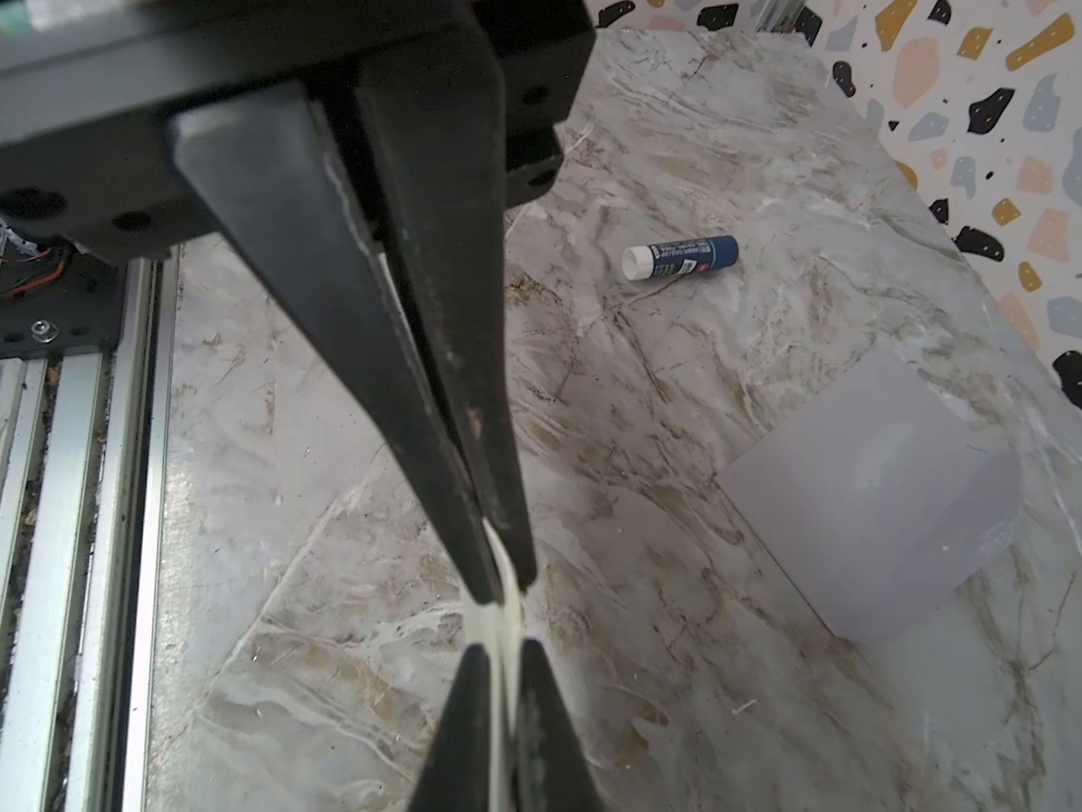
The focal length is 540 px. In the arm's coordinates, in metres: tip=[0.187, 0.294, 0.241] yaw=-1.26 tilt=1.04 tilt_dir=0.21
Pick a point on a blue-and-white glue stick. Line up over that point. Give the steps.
Blue-and-white glue stick: pixel (657, 260)
Spot straight below the gripper: (497, 670)
Error right in the picture ≈ 0.162 m
Error up in the picture ≈ 0.286 m
Picture right, in the arm's axes = (cos(yaw), sin(yaw)) = (cos(-1.26), sin(-1.26)) = (0.306, -0.952)
Picture up, in the arm's axes = (-sin(yaw), cos(yaw)) = (0.952, 0.306)
Move = error right × picture right + error up × picture up = 0.162 × (0.306, -0.952) + 0.286 × (0.952, 0.306) = (0.322, -0.067) m
New position = tip + move = (0.187, 0.294) + (0.322, -0.067) = (0.509, 0.227) m
Length of the move = √(0.322² + (-0.067)²) = 0.329 m
Lined up before moving (within 0.02 m)? 0.329 ≥ 0.02, so no
